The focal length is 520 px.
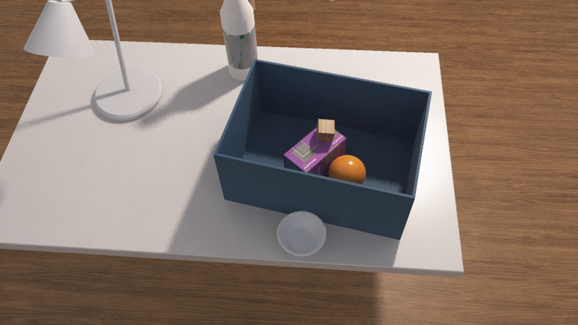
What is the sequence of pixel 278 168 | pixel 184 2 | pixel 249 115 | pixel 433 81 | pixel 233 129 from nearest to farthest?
pixel 278 168, pixel 233 129, pixel 249 115, pixel 433 81, pixel 184 2

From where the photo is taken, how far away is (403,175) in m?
1.15

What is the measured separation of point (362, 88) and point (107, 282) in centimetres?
112.3

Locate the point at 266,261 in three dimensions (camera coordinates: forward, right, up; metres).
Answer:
(1.055, -0.046, -0.200)

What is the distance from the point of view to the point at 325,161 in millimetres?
1100

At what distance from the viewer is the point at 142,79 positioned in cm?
130.5

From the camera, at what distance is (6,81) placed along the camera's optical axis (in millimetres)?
2240

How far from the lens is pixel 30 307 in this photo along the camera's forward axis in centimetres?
168.2

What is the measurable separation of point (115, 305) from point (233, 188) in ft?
2.80

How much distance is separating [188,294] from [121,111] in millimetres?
713

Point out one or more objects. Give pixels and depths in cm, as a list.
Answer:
- bowl [301, 233]: 107.4 cm
- cube [325, 130]: 107.5 cm
- box [315, 154]: 108.6 cm

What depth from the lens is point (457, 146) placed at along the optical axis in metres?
2.00

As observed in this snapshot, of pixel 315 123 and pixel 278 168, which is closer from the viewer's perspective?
pixel 278 168

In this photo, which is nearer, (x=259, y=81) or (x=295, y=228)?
(x=295, y=228)

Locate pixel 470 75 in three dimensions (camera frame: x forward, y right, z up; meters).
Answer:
(2.205, 0.767, 0.369)

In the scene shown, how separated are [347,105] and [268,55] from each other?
31.7cm

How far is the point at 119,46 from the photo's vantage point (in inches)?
47.14

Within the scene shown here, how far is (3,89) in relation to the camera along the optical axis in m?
2.21
